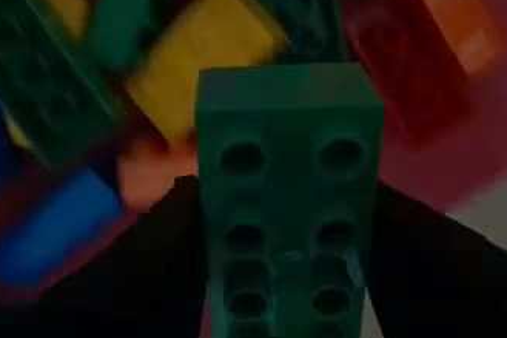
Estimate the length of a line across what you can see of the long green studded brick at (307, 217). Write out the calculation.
Actual size ≈ 2.9 cm
Edges: (206, 222), (371, 215)
Size in pixels = √((371 - 206)² + (222 - 215)²) = 165 px
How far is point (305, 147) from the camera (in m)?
0.081
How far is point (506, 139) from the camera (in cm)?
24.8
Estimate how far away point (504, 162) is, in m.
0.250
